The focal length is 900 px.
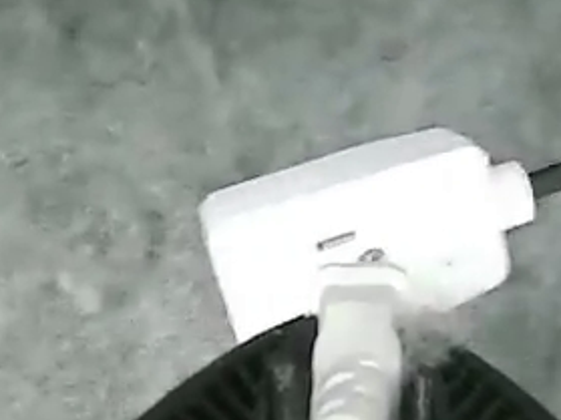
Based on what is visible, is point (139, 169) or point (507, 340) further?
point (507, 340)

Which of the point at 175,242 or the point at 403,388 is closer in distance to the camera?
the point at 403,388

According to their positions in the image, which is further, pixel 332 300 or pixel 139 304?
pixel 139 304

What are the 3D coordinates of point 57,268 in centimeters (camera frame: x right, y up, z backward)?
(-3.9, -1.0, -16.7)

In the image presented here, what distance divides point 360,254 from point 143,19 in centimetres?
5.4

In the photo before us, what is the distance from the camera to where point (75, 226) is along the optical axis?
0.541ft

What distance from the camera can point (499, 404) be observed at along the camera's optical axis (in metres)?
0.11

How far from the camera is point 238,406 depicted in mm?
109

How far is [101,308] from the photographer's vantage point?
0.17 meters

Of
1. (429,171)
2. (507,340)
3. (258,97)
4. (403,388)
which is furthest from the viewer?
(507,340)

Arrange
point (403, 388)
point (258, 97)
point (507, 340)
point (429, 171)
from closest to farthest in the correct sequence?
point (403, 388) < point (429, 171) < point (258, 97) < point (507, 340)

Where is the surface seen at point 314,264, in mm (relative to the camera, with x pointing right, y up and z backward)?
(5, -8, -140)

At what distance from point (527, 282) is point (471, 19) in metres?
0.06

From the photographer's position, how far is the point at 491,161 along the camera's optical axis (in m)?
0.17

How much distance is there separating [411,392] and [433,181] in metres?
0.04

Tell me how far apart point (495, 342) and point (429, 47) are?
63mm

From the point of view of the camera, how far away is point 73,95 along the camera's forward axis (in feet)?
0.52

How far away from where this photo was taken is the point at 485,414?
0.11 m

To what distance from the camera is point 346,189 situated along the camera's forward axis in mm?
140

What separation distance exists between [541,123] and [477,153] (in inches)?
1.25

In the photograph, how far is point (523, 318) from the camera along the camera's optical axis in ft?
0.59

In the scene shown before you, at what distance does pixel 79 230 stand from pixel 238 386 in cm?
6.3

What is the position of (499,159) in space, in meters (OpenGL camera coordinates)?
(0.041, 0.009, -0.169)
